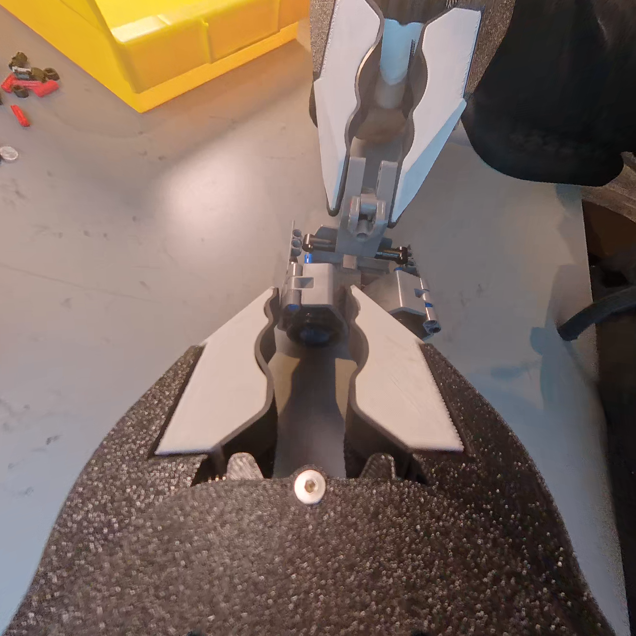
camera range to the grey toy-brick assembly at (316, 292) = 0.127 m
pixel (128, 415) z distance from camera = 0.072 m
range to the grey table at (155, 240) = 0.169 m
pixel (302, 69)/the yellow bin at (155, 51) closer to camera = the yellow bin at (155, 51)
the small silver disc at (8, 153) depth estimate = 0.167 m
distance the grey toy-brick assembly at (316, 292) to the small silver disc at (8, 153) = 0.216 m
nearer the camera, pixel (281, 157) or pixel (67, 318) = pixel (67, 318)
